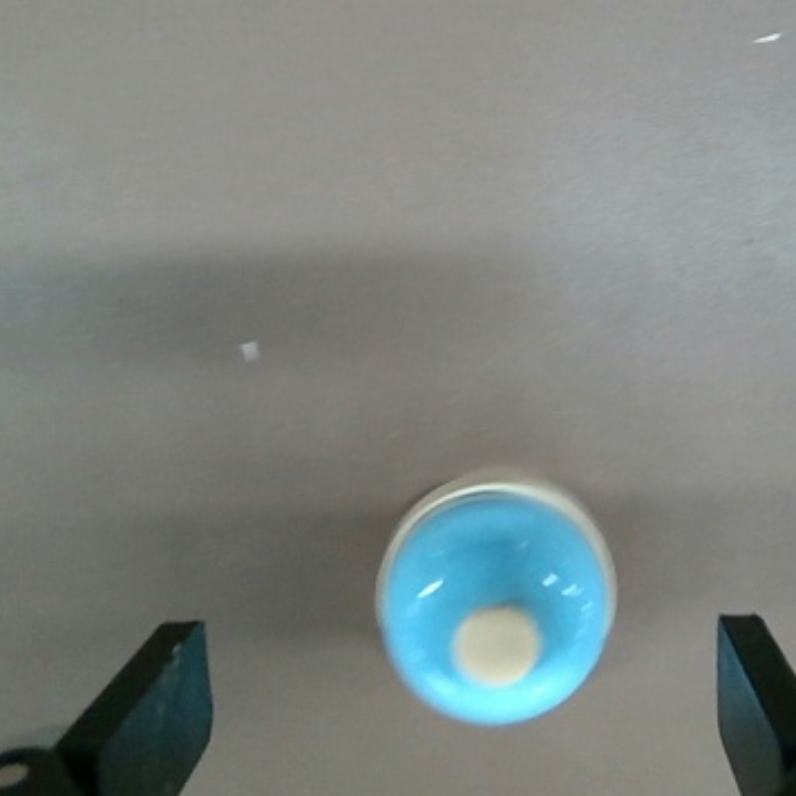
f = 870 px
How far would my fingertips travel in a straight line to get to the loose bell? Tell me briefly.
About 43 mm.

